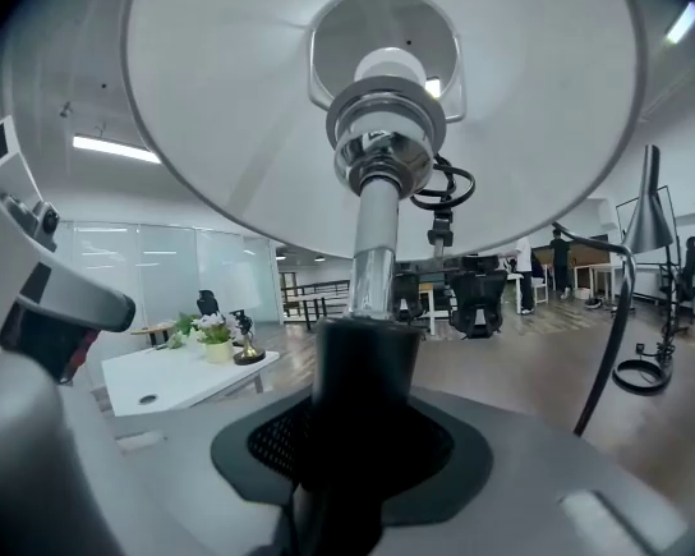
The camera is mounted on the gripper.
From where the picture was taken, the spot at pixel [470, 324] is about one hundred fifty-six centimetres away.
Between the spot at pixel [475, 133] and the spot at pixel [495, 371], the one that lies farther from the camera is the spot at pixel [495, 371].
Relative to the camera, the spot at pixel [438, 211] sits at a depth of fourteen centimetres.
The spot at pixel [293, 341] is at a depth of three hundred seven centimetres.
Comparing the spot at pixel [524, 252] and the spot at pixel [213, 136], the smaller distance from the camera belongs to the spot at pixel [213, 136].
